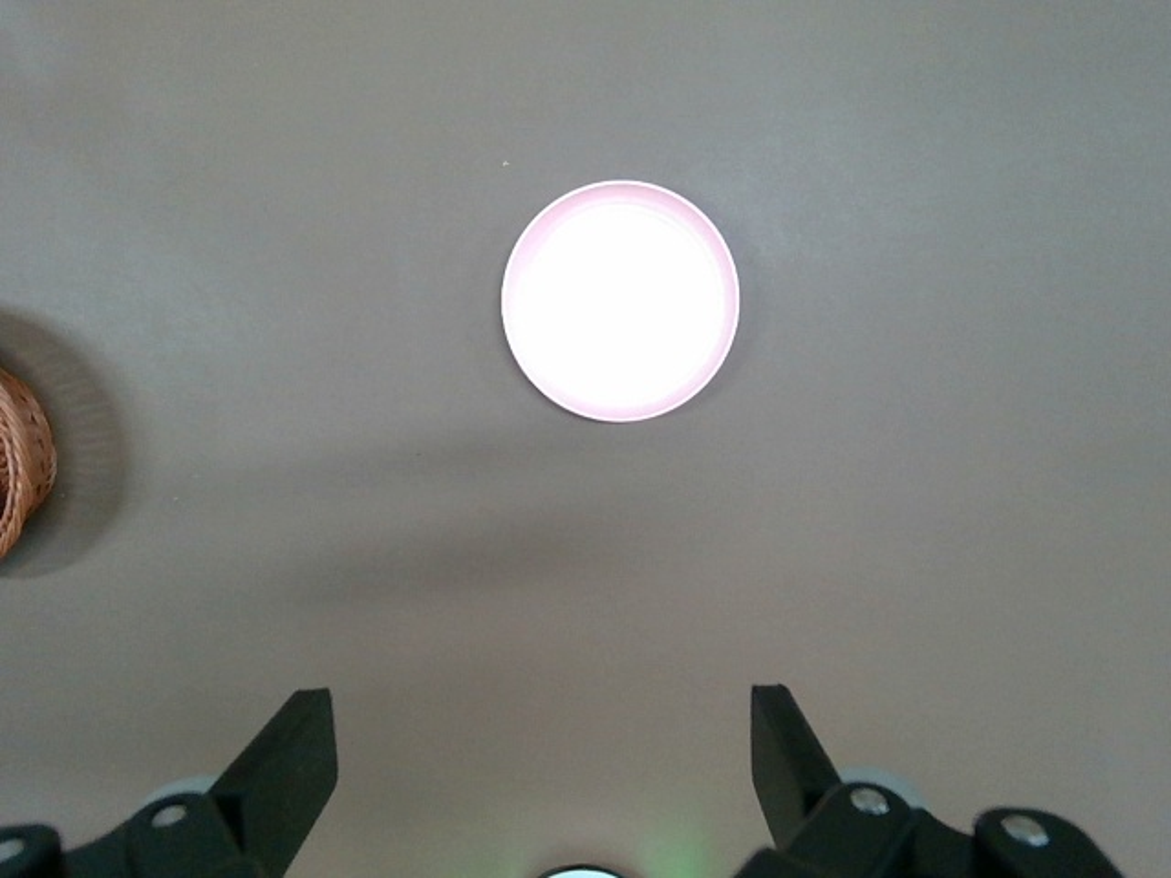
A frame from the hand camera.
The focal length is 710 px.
Width across the pink plate, please. Measure in mm. -> Roughly 198 millimetres.
Checking: how far is the pink plate from my camera right now (mm)? -> Looks like 599 millimetres.
